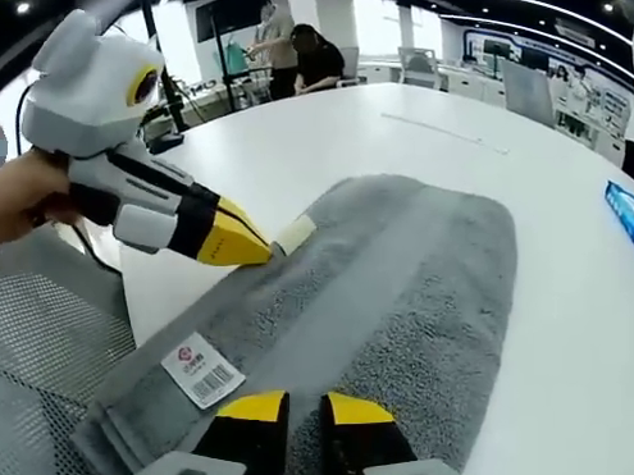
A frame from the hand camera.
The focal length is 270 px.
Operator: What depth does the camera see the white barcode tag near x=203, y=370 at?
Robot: I'd estimate 125 millimeters.
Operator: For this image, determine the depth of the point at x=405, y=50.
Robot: Close to 2183 millimeters.
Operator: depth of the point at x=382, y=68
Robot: 2515 millimeters from the camera.
